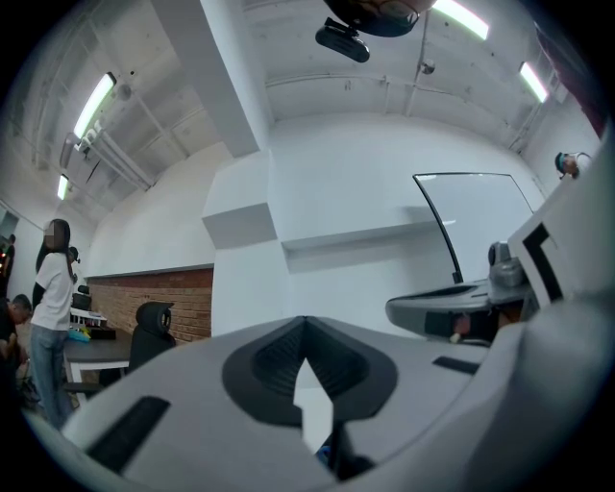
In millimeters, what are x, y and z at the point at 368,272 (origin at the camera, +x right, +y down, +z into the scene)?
(360, 160, 805)

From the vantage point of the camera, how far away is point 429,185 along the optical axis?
2.076 feet

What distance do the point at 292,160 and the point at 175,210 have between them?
3.946 ft

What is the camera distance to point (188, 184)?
121.8 cm

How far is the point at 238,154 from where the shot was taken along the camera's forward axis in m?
0.869

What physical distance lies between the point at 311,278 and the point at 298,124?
1.589 meters

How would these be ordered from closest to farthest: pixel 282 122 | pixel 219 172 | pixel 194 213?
1. pixel 219 172
2. pixel 194 213
3. pixel 282 122

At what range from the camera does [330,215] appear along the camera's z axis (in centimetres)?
80.2

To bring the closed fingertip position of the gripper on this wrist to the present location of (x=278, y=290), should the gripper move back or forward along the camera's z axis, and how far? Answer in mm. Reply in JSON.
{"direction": "forward", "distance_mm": 539}

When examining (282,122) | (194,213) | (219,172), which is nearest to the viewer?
(219,172)

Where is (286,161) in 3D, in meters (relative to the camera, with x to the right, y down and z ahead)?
(-0.159, -0.654, 1.038)

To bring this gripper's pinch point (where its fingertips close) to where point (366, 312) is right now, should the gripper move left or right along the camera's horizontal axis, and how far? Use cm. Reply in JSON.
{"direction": "right", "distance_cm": 31.9}

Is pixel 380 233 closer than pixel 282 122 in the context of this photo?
Yes

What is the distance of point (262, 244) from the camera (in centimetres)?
75.5

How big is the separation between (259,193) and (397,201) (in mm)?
806

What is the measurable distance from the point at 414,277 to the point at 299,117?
1.975 meters

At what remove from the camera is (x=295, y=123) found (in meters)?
1.326

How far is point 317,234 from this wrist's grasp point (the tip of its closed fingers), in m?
0.665

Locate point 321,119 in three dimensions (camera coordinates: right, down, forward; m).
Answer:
(0.159, -1.402, 1.313)

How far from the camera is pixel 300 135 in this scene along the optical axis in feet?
3.935

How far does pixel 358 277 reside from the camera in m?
0.802

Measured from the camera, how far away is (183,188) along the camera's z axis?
1.214m

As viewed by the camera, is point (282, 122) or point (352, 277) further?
point (282, 122)

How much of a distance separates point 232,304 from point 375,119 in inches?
85.61

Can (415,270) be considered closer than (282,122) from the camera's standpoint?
Yes

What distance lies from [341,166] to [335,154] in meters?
0.166

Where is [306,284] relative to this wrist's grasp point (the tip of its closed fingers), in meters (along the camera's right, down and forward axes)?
(-0.015, 0.177, 0.711)
